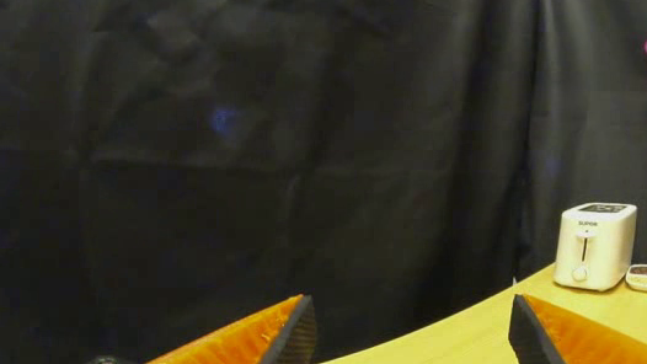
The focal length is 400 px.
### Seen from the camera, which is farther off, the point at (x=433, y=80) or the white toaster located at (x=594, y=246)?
The point at (x=433, y=80) is the farther one.

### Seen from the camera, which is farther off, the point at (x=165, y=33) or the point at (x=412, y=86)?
The point at (x=412, y=86) is the farther one.

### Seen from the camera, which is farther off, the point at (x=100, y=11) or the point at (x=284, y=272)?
The point at (x=284, y=272) is the farther one.

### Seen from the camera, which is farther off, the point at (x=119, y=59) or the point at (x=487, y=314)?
The point at (x=487, y=314) is the farther one.

